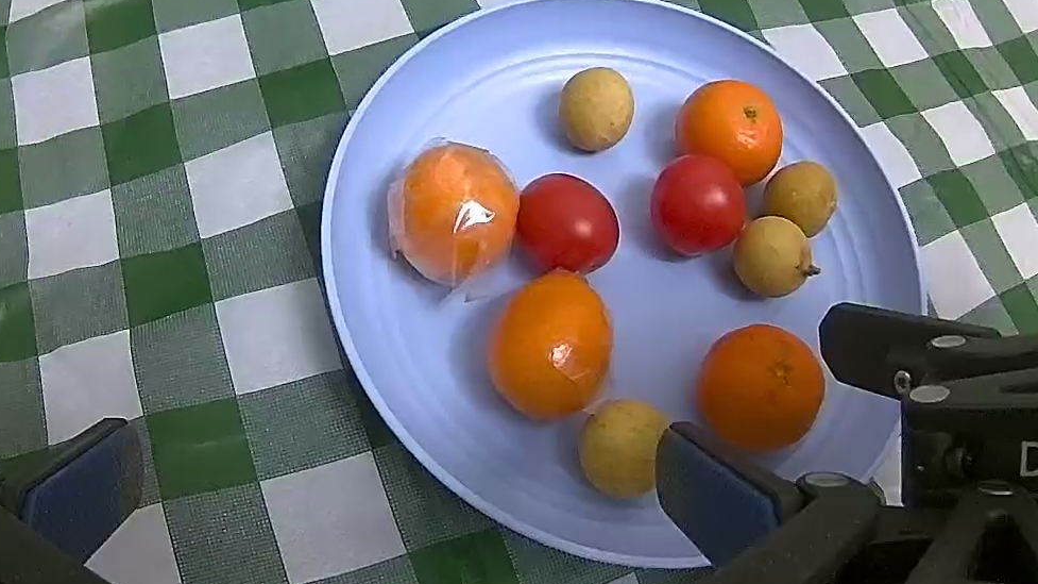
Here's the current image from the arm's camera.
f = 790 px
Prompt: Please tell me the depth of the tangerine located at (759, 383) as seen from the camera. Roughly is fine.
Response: Around 20 centimeters

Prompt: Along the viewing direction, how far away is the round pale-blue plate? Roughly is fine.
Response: Around 27 centimeters

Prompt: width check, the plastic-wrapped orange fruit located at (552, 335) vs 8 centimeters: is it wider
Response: No

